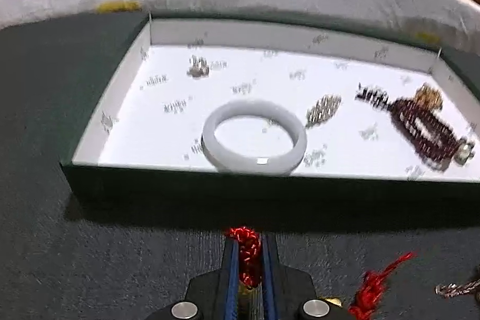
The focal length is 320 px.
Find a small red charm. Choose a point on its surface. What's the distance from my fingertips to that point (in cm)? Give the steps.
Where the fingertips would meet: at (249, 249), depth ≈ 13.1 cm
Small red charm: at (247, 240), depth ≈ 12.1 cm
Ahead = object depth − fingertip depth = 12.1 − 13.1 = -1.0 cm
Right of the fingertips ≈ -0.1 cm
Down from the fingertips ≈ -0.6 cm
Straight-line distance = √(ahead² + right² + down²) = √((-1.0)² + (-0.1)² + (-0.6)²) = 1.2 cm
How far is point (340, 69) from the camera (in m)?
0.302
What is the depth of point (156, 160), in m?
0.194
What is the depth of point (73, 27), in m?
0.377
